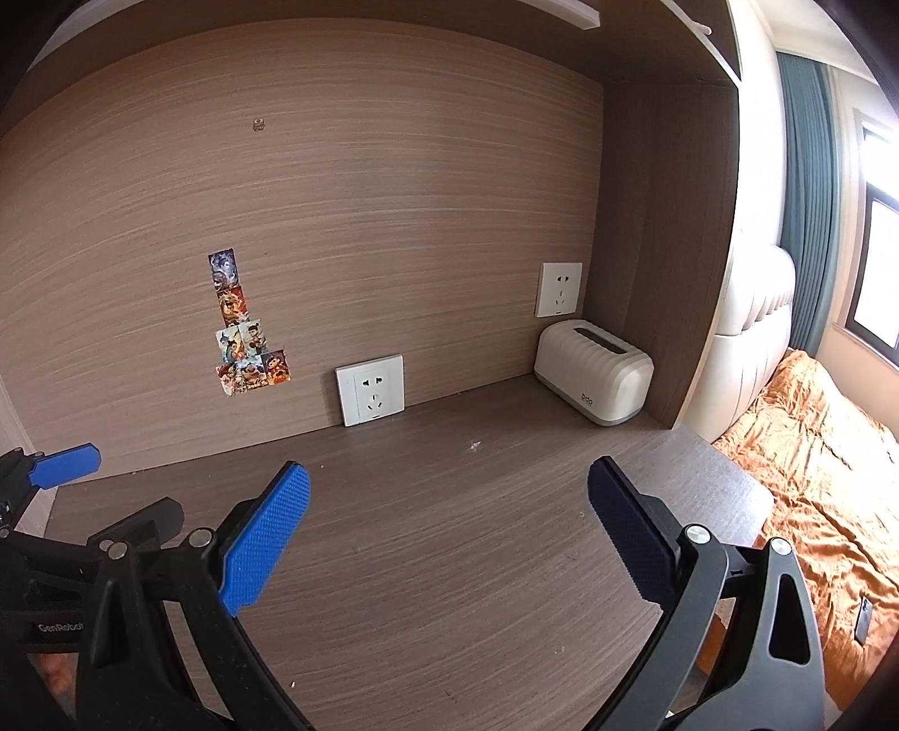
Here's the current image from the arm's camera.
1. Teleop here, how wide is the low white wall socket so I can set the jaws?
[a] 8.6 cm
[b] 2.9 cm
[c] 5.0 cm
[a]
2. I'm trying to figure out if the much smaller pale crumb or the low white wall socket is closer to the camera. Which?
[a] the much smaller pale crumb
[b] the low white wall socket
[a]
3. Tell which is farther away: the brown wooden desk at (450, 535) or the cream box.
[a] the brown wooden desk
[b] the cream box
[b]
